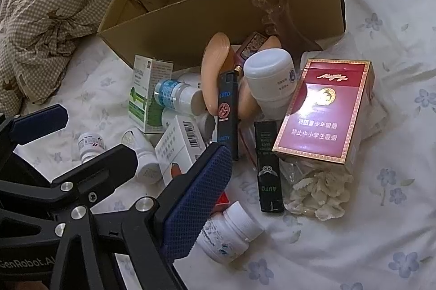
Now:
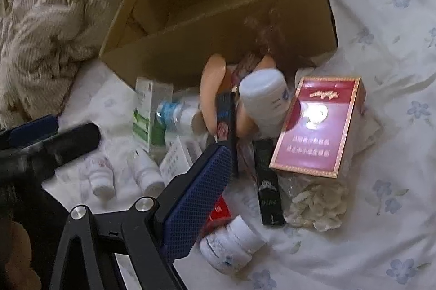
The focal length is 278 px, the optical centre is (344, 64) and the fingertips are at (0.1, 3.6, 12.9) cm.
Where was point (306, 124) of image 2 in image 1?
[313, 107]
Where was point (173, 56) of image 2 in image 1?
[175, 34]
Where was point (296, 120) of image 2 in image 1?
[302, 102]
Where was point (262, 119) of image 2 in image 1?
[266, 100]
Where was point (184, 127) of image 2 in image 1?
[183, 107]
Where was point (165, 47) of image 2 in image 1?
[167, 25]
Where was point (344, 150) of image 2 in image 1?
[352, 134]
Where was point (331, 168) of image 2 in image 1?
[338, 153]
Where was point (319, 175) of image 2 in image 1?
[325, 160]
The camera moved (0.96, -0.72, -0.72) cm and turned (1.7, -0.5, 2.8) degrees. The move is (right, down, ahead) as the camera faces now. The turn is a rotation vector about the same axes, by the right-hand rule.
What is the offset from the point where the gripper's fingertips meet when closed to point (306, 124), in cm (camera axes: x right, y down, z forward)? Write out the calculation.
Match in image 1: (313, 107)
Lens distortion: small
Corrected for the turn = (313, 107) rotated by (-1.7, 0.5, -2.8) degrees = (318, 117)
Shift in x = 318 - 306 = 12 px
Pixels from centre = 318 - 344 = -26 px
Depth = (focal length * move right - pixels from centre * move ahead) / shift = (278 * 0.96 - (-26) * (-0.72)) / 12 = (266.88 - 18.72) / 12 = 248.16 / 12 = 20.7 cm
Right of the camera = (x - centre x) * depth / focal length = (306 - 344) * 20.7 / 278 = -2.8 cm
Down from the camera = (y - centre y) * depth / focal length = (124 - 64) * 20.7 / 278 = 4.5 cm
From the fingertips = (right, down, depth) - fingertips = (-2.8, 4.5, 20.7) - (0.1, 3.6, 12.9) = (-2.9, 0.9, 7.8) cm
If I closed now, would that point be between the fingertips? no
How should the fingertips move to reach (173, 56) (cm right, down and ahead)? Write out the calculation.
Match in image 1: (175, 34)
Lens distortion: too large to triangulate
Estimated depth: about 26.1 cm
Right of the camera: about -18.6 cm
Down from the camera: about -0.8 cm
From the fingertips = (right, down, depth) - fingertips = (-18.6, -0.8, 26.1) - (0.1, 3.6, 12.9) = (-18.7, -4.4, 13.2) cm
If I closed now, would that point be between the fingertips? no
